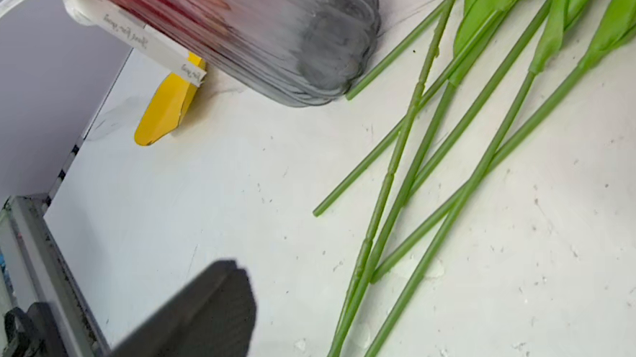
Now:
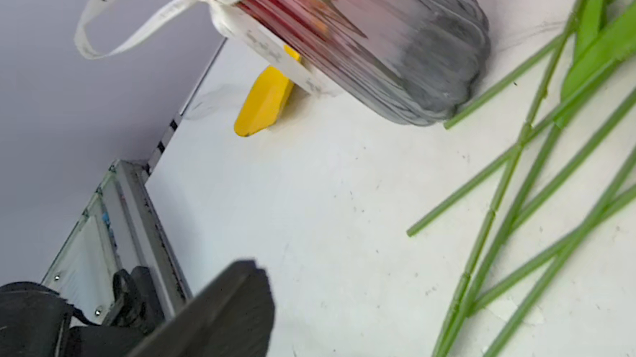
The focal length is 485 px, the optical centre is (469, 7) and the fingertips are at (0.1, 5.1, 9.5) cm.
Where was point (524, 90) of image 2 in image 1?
[417, 54]
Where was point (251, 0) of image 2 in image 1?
out of view
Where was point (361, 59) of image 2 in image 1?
[243, 41]
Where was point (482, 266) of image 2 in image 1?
[383, 230]
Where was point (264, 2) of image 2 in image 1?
out of view
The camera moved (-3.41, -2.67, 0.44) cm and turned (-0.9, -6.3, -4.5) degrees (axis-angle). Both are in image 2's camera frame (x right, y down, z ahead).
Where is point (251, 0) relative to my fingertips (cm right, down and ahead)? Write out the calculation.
Same point in image 1: out of view, so can't triangulate
Depth by eye ~ 24.8 cm
Right of the camera = (x - centre x) * depth / focal length = (251 - 469) * 24.8 / 485 = -11.1 cm
Down from the camera = (y - centre y) * depth / focal length = (0 - 7) * 24.8 / 485 = -0.4 cm
Offset = (right, down, depth) - fingertips = (-11.1, -0.4, 24.8) - (0.1, 5.1, 9.5) = (-11.2, -5.5, 15.3) cm
Is that point where the fingertips would close? no
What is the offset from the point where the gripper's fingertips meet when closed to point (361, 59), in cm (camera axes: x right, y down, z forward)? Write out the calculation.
Same point in image 1: (243, 41)
Lens distortion: small
With the camera's turn undone = (243, 41) rotated by (0.9, 6.3, 4.5) degrees = (304, 17)
Parallax in x = 304 - 361 = -57 px
Pixels from centre = 304 - 469 = -165 px
Depth = (focal length * move right - pixels from centre * move ahead) / parallax = (485 * (-3.41) - (-165) * 0.44) / (-57) = (-1653.85 - (-72.6)) / (-57) = -1581.25 / (-57) = 27.7 cm
Right of the camera ~ -6.2 cm
Down from the camera ~ 2.8 cm
Offset = (right, down, depth) - fingertips = (-6.2, 2.8, 27.7) - (0.1, 5.1, 9.5) = (-6.3, -2.3, 18.2) cm
Is that point where the fingertips would close? no
